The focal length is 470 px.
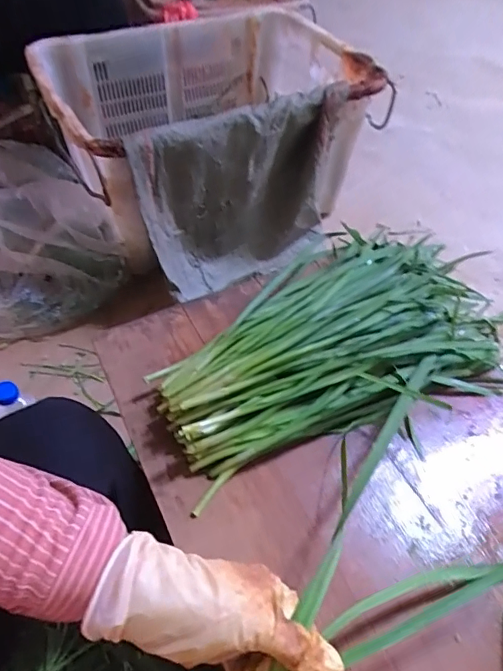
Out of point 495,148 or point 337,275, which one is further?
point 495,148

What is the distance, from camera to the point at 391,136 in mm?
1491

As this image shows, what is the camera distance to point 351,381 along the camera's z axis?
486 millimetres

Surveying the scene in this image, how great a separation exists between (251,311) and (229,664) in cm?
33.0

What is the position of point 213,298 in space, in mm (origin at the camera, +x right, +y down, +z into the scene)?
(-50, -48, 609)

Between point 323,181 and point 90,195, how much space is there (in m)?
0.526

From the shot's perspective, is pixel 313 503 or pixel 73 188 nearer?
pixel 313 503

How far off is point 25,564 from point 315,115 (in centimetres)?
90.8

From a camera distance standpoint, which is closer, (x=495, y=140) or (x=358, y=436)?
(x=358, y=436)

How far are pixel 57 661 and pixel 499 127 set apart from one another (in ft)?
6.391

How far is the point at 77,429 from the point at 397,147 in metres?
1.448

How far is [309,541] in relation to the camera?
1.413 feet

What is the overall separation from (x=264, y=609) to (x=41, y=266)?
35.39 inches

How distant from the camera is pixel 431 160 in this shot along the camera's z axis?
4.827 feet

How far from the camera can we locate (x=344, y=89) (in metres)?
0.905

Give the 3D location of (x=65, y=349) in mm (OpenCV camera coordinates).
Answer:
(-395, 29, 990)

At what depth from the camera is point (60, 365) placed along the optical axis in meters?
0.962

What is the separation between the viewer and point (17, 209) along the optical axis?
91.6 centimetres

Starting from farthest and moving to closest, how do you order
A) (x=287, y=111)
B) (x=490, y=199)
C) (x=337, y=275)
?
(x=490, y=199) > (x=287, y=111) > (x=337, y=275)

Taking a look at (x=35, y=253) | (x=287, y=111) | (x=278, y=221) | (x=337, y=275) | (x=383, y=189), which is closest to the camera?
(x=337, y=275)

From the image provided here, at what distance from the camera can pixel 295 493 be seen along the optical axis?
45.9 centimetres

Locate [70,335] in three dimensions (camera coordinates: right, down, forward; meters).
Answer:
(-0.393, 0.001, 1.009)

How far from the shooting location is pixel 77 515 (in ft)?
0.969
